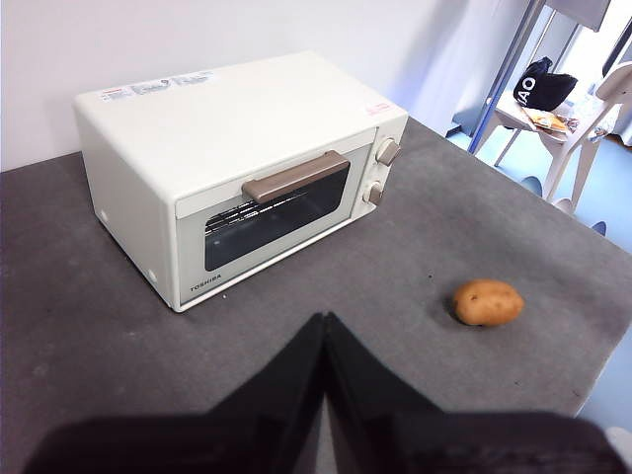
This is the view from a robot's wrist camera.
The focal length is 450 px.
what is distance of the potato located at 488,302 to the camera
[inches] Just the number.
23.4
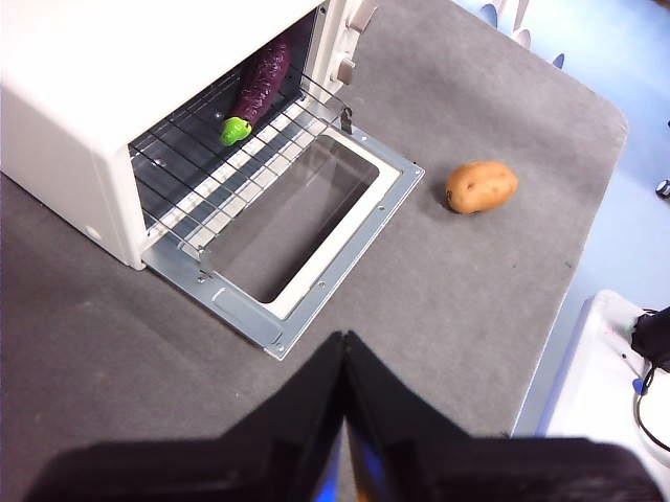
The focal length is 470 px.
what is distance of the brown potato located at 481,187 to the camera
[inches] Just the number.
22.6
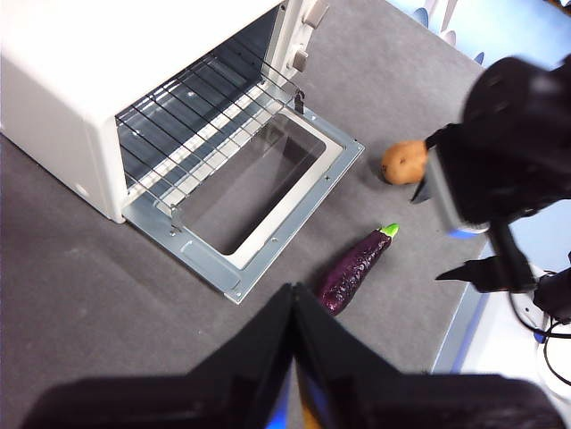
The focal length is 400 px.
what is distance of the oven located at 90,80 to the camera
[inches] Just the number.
12.2
